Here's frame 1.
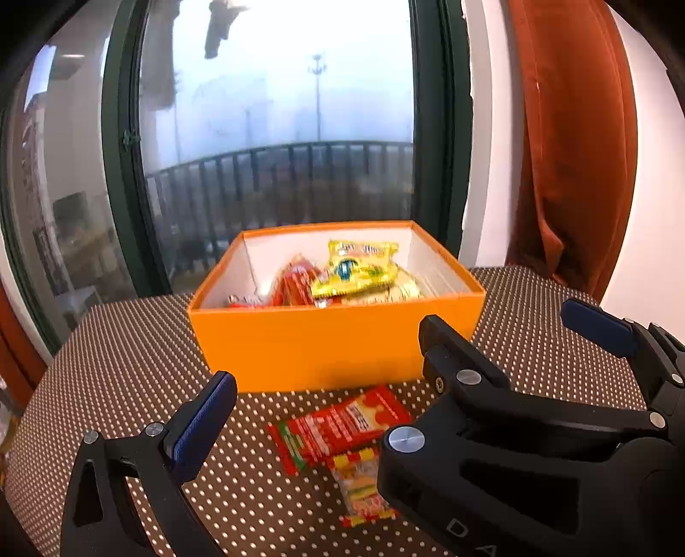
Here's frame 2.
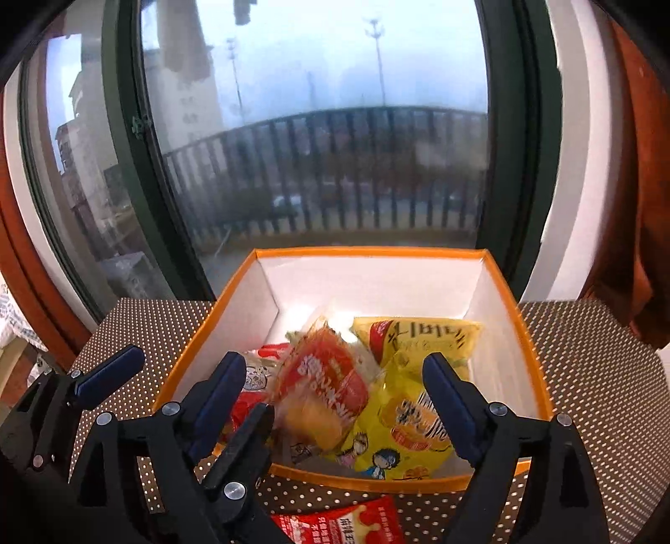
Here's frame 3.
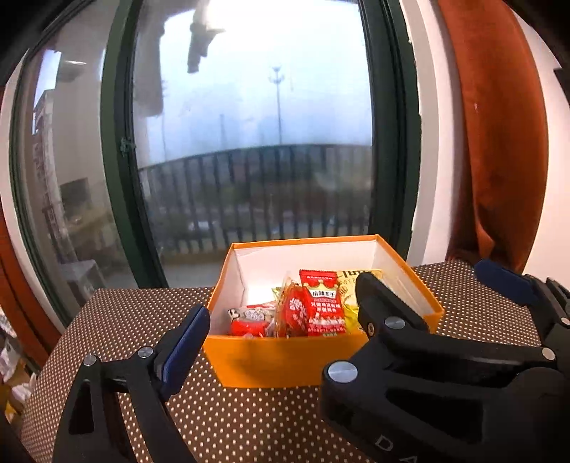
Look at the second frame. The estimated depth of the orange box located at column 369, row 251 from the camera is 30 centimetres.
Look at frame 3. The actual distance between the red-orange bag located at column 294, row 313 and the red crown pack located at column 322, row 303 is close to 4 centimetres.
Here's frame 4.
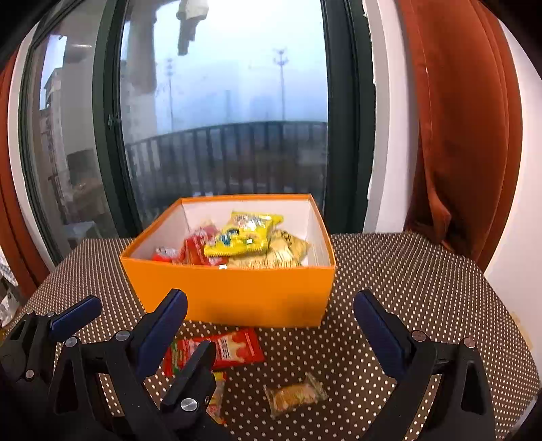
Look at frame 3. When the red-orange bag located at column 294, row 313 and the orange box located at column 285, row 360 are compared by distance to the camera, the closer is the orange box.
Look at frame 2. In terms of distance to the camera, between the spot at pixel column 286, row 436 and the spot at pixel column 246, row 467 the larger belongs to the spot at pixel column 286, row 436.
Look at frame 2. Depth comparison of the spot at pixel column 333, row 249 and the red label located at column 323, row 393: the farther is the spot at pixel column 333, row 249.
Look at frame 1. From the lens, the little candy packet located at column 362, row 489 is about 18 centimetres away.
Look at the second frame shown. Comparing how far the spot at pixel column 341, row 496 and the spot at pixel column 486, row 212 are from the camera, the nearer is the spot at pixel column 341, row 496.
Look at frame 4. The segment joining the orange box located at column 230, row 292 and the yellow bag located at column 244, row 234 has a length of 8 centimetres.
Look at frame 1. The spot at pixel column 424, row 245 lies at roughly 39 centimetres from the camera.
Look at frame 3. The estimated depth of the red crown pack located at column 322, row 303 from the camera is 28 centimetres.
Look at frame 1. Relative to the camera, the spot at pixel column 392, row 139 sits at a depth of 55 centimetres.
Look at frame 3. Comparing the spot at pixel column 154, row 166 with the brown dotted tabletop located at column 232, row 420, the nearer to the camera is the brown dotted tabletop located at column 232, row 420.
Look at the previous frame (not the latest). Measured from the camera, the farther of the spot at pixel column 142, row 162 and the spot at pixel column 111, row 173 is the spot at pixel column 142, row 162.
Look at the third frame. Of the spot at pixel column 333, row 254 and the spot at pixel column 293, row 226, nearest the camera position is the spot at pixel column 333, row 254.
